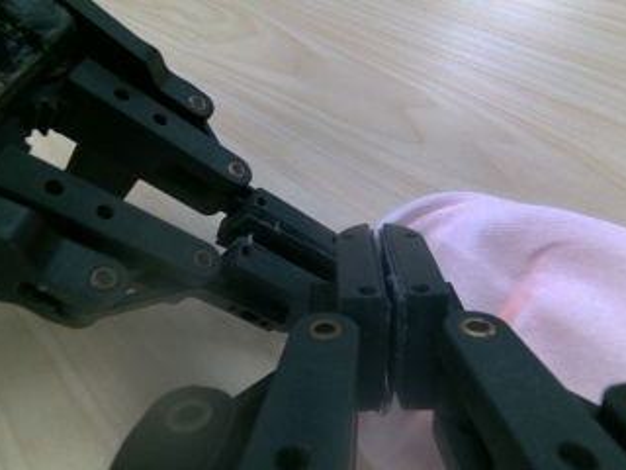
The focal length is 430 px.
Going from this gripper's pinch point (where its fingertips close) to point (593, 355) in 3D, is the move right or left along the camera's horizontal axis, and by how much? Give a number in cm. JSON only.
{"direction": "right", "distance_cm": 4.2}

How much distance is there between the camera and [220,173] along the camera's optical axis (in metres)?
0.12

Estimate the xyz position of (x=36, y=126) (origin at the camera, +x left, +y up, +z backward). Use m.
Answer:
(0.065, 0.026, -0.104)

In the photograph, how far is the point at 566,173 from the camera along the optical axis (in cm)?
15.2

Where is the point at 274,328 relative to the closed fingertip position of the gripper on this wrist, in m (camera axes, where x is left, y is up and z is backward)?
(0.027, -0.020, -0.009)

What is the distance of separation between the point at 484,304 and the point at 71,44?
11.5 centimetres

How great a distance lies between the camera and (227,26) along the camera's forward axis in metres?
0.26

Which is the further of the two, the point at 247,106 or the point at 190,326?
the point at 247,106

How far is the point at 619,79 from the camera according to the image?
0.17 m

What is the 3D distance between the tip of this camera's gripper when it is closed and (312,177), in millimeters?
74

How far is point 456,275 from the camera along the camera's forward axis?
3.91 inches

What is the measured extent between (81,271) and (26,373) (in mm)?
96

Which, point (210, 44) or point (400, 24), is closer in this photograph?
point (400, 24)

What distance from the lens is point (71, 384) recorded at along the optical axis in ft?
0.48

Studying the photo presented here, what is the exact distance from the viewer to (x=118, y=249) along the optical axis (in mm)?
93

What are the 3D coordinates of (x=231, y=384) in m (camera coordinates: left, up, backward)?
(0.025, -0.047, -0.134)

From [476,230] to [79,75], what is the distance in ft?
0.33

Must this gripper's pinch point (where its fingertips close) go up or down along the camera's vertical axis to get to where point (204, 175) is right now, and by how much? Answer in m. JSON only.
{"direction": "up", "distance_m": 0.023}

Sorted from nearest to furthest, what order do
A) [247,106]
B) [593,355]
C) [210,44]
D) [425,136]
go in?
1. [593,355]
2. [425,136]
3. [247,106]
4. [210,44]

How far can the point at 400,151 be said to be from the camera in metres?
0.17

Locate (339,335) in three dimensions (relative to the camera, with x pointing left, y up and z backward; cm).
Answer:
(-0.4, -1.5, -6.4)

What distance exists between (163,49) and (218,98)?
0.07 metres

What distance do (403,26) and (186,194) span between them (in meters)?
0.16

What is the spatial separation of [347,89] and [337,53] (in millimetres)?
30

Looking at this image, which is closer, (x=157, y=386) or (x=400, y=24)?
(x=157, y=386)

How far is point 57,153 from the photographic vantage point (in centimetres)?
22.1

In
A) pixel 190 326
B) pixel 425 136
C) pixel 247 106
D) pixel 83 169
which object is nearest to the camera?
pixel 83 169
